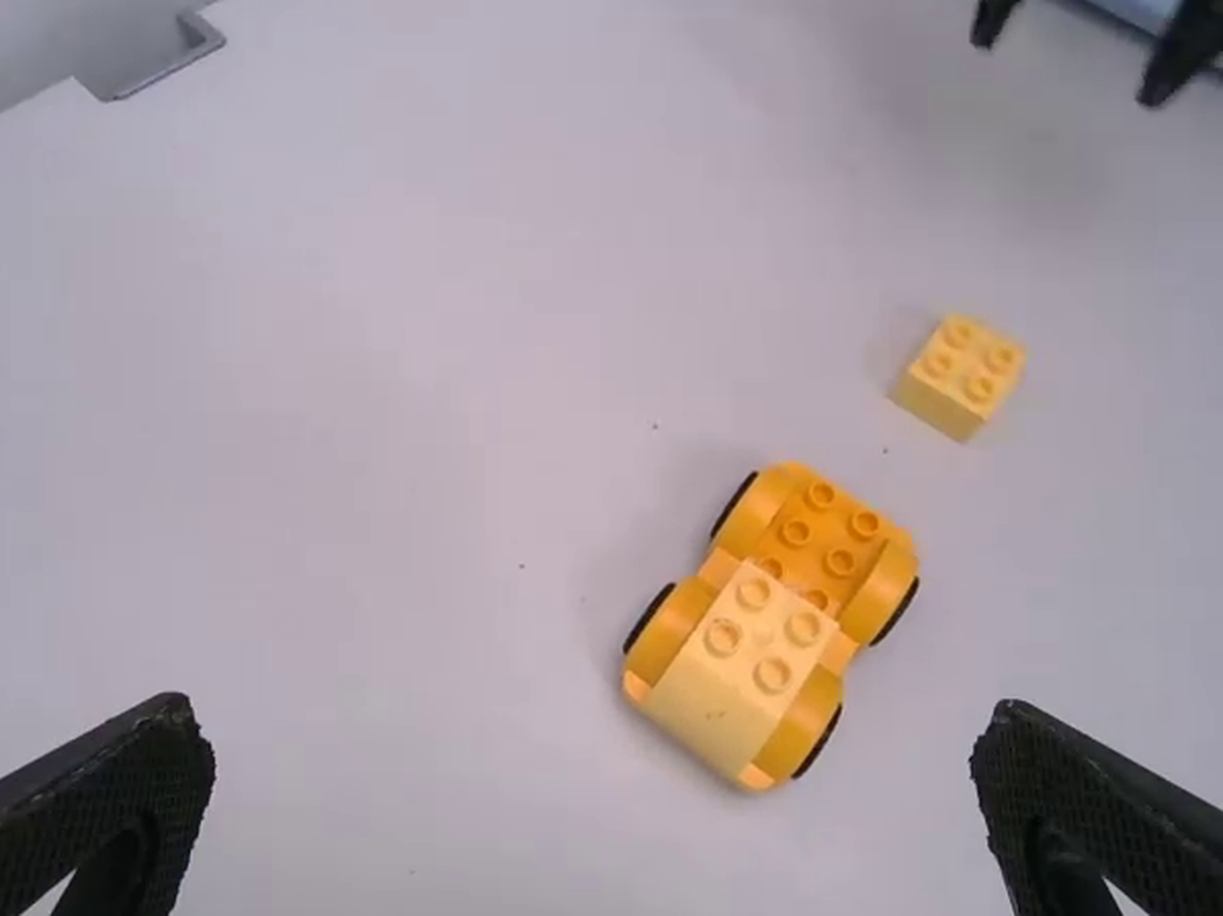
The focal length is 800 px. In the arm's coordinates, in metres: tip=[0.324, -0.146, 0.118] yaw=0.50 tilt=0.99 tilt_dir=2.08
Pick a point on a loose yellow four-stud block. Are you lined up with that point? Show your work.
Loose yellow four-stud block: pixel (951, 384)
Where the gripper would land, going straight down: (597, 850)
Offset right in the image ≈ 0.127 m
Offset up in the image ≈ 0.146 m
Image right, in the arm's axes = (cos(yaw), sin(yaw)) = (cos(0.50), sin(0.50)) = (0.878, 0.479)
Image up, in the arm's axes = (-sin(yaw), cos(yaw)) = (-0.479, 0.878)
Move = offset right × image right + offset up × image up = 0.127 × (0.878, 0.479) + 0.146 × (-0.479, 0.878) = (0.042, 0.189) m
Target = tip + move = (0.324, -0.146) + (0.042, 0.189) = (0.366, 0.043) m
Distance to move = √(0.042² + 0.189²) = 0.194 m
Lined up (within 0.02 m)? 0.194 ≥ 0.02, so no
